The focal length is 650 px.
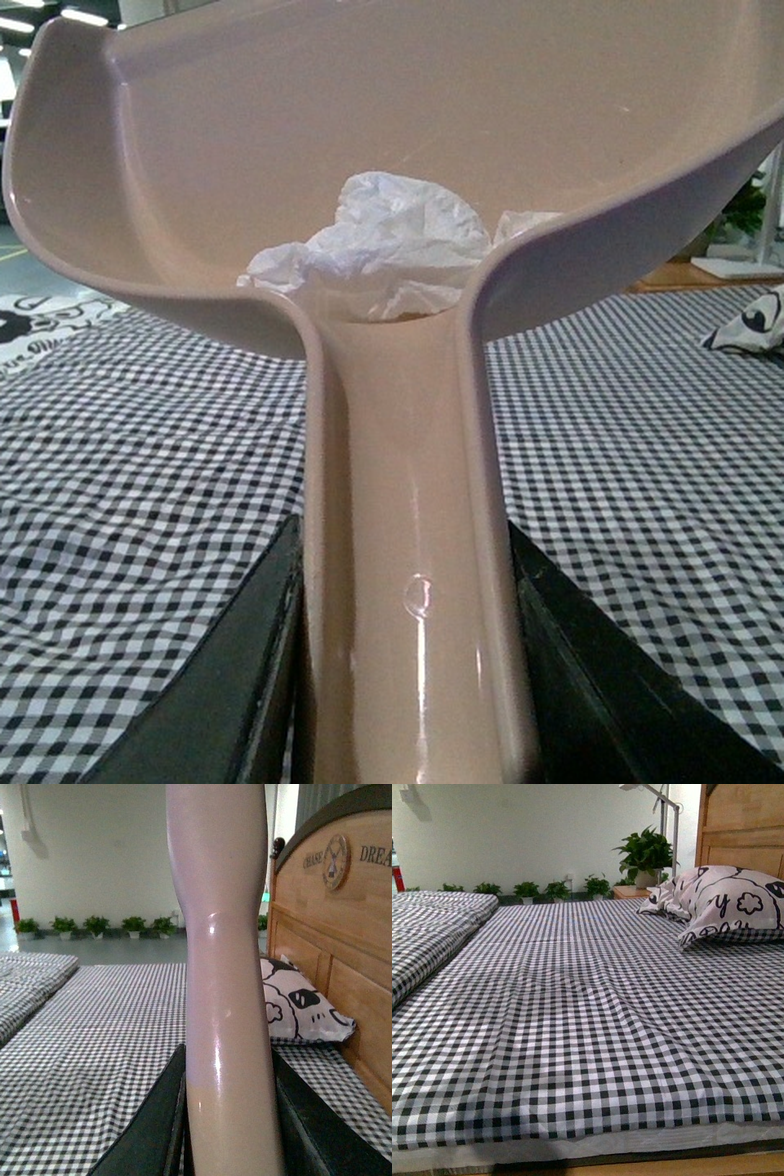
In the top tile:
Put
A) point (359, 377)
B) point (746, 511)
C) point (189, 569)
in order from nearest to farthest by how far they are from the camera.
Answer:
1. point (359, 377)
2. point (189, 569)
3. point (746, 511)

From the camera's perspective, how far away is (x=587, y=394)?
1.05 m

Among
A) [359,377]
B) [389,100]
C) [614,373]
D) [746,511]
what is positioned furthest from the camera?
[614,373]

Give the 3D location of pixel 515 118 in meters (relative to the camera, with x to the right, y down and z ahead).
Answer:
(0.035, -0.077, 0.188)

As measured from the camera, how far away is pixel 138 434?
764 mm

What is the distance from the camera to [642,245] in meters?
0.12

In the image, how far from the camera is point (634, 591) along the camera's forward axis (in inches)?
23.93

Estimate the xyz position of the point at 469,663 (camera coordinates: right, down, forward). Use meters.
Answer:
(0.010, 0.034, 0.081)

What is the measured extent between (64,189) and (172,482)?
1.692ft

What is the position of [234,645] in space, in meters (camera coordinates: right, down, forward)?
(-0.018, 0.028, 0.071)

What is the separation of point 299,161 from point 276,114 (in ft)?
0.07

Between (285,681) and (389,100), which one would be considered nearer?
(285,681)

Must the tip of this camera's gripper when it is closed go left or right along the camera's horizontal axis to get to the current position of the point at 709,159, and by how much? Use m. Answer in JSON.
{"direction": "right", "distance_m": 0.047}

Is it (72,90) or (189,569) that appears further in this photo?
(189,569)

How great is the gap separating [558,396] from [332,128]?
88.6cm

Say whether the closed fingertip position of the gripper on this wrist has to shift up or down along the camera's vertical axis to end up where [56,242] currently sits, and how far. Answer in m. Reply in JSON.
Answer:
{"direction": "up", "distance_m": 0.063}

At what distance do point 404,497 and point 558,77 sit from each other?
0.14m

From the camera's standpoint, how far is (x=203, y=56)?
22.8cm

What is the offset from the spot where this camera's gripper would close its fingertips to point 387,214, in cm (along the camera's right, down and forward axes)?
(-0.2, -6.9, 6.8)

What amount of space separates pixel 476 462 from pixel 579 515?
679mm

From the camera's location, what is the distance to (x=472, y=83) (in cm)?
19.5

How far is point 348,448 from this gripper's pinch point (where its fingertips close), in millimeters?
16

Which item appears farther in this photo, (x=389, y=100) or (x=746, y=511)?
(x=746, y=511)

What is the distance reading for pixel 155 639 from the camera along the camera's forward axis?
1.572 feet

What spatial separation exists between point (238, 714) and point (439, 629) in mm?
31

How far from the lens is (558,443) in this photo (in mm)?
891

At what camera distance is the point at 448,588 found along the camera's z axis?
0.09 metres
